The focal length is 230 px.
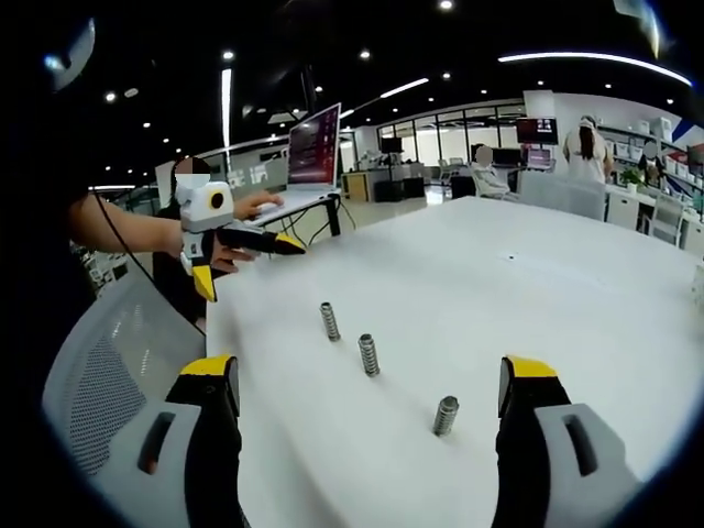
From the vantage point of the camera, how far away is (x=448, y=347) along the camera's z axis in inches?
10.28

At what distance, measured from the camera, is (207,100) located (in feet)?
9.309

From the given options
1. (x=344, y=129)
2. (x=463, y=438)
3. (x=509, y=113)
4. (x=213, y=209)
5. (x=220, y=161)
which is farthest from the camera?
(x=344, y=129)

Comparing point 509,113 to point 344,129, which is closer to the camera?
point 509,113

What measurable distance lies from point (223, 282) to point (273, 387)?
0.429 m

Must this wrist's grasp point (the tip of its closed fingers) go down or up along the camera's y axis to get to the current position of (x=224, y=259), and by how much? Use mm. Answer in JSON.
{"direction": "up", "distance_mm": 66}

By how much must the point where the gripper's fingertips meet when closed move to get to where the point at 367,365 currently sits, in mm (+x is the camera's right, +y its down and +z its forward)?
(3, 52, 112)

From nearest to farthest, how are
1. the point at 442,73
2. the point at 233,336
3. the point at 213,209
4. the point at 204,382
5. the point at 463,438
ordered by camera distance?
the point at 204,382 → the point at 463,438 → the point at 213,209 → the point at 233,336 → the point at 442,73

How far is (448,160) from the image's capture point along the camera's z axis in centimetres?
539.6

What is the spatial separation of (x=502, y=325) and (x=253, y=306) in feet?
1.417

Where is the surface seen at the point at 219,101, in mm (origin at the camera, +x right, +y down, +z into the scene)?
(-2709, -3062, 3043)

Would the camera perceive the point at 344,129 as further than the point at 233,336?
Yes

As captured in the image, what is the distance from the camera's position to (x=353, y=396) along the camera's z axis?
21.8 cm

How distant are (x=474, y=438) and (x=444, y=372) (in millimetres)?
89

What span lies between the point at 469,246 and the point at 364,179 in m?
4.840

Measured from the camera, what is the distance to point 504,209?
82.6 cm

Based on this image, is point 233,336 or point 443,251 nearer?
point 233,336

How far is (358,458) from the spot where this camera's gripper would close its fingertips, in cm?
11.3

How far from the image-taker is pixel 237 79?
106.39 inches

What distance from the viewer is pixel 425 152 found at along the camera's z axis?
563.9 centimetres

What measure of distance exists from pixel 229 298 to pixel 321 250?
0.964ft

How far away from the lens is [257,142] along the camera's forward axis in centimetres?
496.1

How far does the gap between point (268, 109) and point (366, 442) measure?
5683 millimetres

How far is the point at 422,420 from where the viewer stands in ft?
0.581

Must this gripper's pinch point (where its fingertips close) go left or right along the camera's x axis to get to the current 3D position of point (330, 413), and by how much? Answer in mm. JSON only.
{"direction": "left", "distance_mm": 35}

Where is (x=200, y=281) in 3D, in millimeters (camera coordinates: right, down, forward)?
(-167, 20, 201)

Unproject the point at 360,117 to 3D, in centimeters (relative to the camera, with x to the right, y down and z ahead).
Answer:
(-2.7, -391.2, 544.3)
